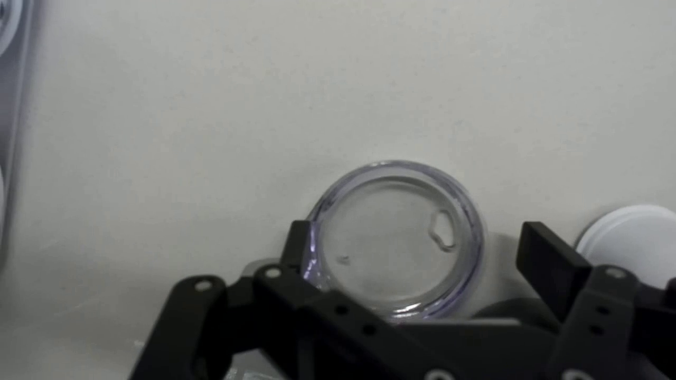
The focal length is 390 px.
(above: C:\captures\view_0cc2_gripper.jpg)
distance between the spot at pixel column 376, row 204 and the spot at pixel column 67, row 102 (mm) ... 138
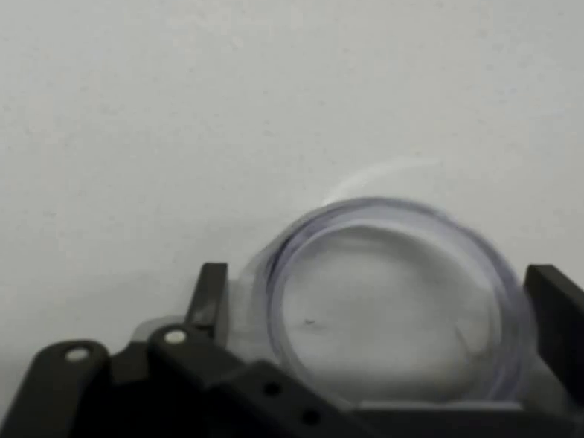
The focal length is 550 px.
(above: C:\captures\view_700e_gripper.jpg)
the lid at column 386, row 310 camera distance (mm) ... 177
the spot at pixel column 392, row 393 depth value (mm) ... 184
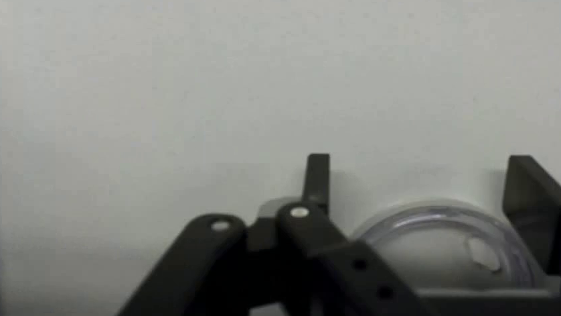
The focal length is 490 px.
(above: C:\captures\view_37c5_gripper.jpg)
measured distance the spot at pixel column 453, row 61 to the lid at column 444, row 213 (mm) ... 57
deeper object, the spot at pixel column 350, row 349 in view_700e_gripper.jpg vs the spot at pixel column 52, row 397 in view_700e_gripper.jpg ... spot at pixel column 350, row 349 in view_700e_gripper.jpg
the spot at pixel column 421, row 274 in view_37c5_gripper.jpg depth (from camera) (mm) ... 190
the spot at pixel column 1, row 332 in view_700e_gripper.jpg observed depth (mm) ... 167
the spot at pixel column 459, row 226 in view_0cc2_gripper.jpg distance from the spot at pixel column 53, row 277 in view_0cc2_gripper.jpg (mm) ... 191
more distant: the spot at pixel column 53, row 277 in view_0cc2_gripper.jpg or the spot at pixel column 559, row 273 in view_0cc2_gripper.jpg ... spot at pixel column 53, row 277 in view_0cc2_gripper.jpg
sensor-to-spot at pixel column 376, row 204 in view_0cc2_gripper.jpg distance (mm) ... 172
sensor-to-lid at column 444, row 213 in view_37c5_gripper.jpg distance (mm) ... 181
